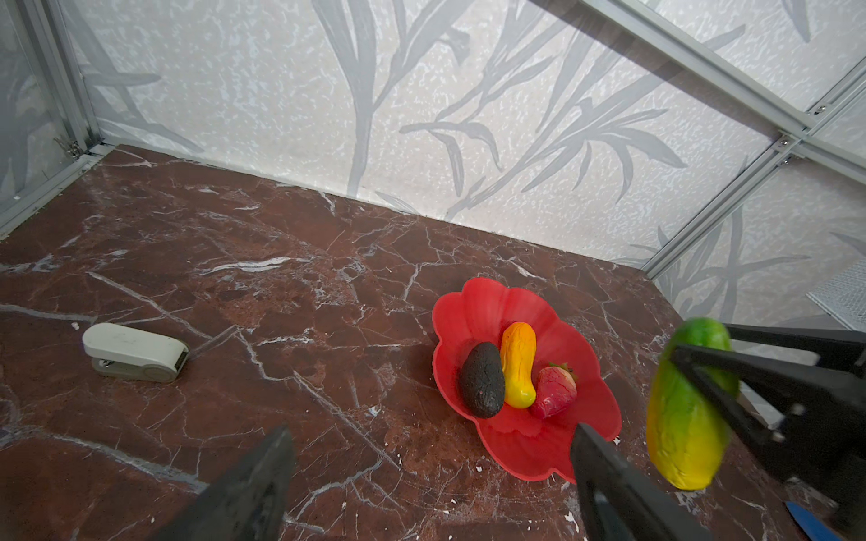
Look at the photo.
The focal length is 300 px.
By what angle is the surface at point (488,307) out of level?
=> approx. 46°
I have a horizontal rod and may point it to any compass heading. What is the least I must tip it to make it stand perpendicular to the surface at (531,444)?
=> approx. 60°
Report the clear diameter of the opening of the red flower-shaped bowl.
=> approx. 9.1 inches
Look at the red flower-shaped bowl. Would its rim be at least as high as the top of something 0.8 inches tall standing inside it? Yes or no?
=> yes
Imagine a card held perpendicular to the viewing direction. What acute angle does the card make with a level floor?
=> approx. 51°
